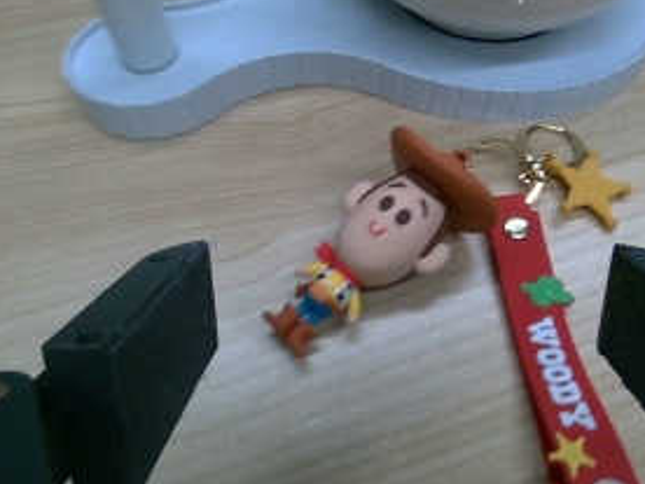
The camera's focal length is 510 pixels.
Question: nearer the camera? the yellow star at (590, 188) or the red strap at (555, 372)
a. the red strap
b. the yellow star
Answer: a. the red strap

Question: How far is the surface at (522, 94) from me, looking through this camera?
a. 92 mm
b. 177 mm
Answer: b. 177 mm

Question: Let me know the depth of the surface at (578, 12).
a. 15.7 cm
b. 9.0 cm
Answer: a. 15.7 cm

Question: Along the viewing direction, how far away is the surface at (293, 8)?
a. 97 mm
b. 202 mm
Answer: b. 202 mm

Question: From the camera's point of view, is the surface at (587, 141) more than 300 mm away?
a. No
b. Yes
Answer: a. No

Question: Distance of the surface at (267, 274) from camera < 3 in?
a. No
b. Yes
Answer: a. No

